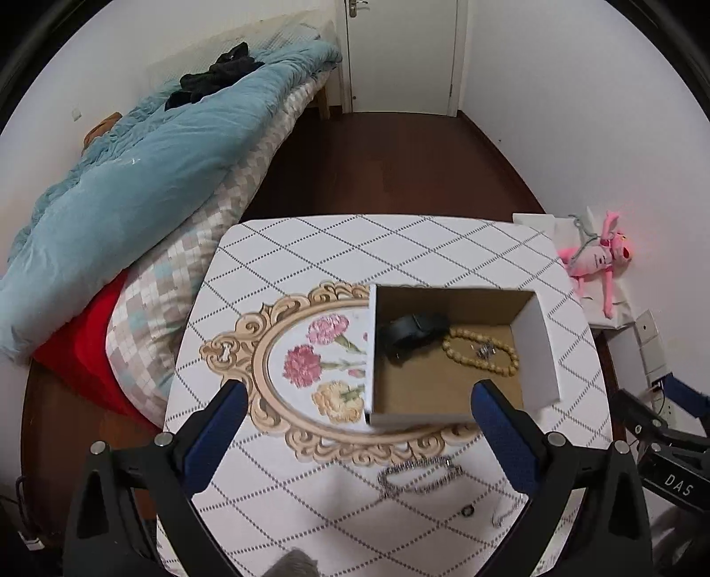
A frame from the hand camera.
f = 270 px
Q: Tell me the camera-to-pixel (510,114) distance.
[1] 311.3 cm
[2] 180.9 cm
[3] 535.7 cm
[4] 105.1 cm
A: 4
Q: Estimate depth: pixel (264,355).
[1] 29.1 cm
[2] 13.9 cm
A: 1
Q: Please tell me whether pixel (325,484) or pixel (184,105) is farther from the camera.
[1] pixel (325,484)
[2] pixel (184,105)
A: 2
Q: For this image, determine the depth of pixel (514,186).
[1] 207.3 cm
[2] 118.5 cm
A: 2
